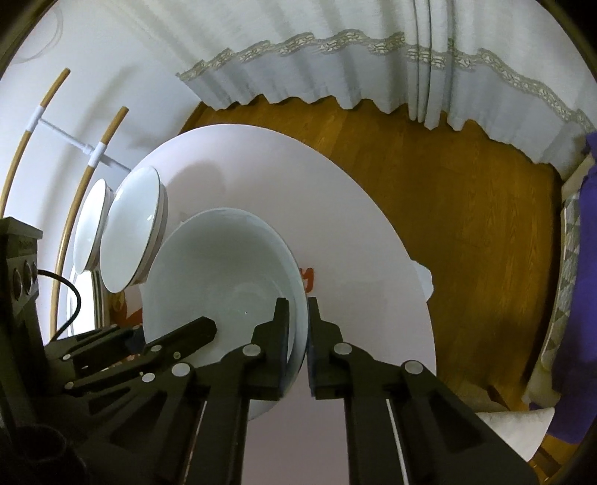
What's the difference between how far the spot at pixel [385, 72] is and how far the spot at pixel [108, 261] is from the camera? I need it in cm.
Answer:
Roughly 46.1 cm.
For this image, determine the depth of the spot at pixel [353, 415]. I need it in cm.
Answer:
Roughly 4.7 cm.
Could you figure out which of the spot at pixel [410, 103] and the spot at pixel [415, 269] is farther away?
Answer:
The spot at pixel [410, 103].
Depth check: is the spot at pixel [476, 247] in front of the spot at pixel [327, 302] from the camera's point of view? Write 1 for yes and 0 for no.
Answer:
0
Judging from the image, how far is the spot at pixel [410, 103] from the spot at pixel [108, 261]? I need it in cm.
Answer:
Roughly 106.2 cm.
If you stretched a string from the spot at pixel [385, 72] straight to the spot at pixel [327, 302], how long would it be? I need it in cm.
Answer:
Roughly 91.6 cm.
